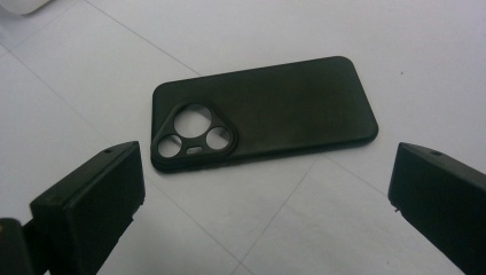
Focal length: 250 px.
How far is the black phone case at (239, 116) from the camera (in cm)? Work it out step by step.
Real size ~ 16.4 cm
Endpoints: (151, 129), (366, 98)
Apparent size = sqrt((366 - 151)**2 + (129 - 98)**2) = 217 px
Distance = focal length * real size / apparent size = 250 * 16.4 / 217 = 18.9 cm
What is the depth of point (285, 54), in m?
0.221
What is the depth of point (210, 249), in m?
0.162
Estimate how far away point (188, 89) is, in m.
0.202
